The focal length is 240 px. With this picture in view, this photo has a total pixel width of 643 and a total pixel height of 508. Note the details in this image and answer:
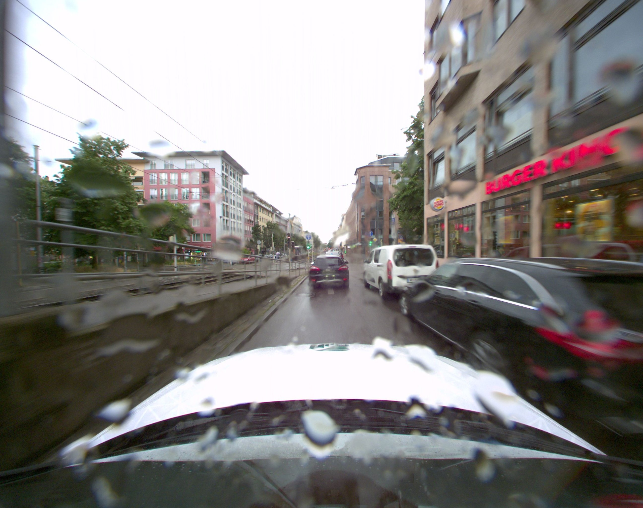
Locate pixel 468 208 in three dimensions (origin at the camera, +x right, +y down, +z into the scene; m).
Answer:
(6.72, -2.03, 11.33)

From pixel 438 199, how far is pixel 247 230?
57266 millimetres

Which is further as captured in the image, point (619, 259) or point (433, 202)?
point (433, 202)

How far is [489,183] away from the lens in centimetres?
816

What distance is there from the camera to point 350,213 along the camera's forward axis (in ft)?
211

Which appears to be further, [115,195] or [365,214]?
[365,214]

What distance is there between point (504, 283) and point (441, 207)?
31.6ft

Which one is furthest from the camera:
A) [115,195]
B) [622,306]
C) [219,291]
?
[115,195]

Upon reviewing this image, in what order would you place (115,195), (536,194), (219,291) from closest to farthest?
(219,291) → (536,194) → (115,195)

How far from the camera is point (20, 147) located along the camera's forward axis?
5.52 ft

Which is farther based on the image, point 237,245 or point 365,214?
point 237,245

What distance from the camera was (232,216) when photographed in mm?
51671

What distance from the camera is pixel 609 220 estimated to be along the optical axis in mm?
4942

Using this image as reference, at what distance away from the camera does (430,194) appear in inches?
530

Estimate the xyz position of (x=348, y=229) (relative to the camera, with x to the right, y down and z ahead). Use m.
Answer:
(6.86, -6.82, 73.46)

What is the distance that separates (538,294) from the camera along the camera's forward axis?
2248mm

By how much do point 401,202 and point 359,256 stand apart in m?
21.0

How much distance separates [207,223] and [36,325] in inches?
1960

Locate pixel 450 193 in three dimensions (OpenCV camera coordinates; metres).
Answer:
(5.70, -2.65, 10.98)

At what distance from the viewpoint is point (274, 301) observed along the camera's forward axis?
7151 millimetres

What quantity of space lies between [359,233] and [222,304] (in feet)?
142

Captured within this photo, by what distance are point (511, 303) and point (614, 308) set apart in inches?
26.8

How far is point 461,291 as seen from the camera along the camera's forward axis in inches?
129
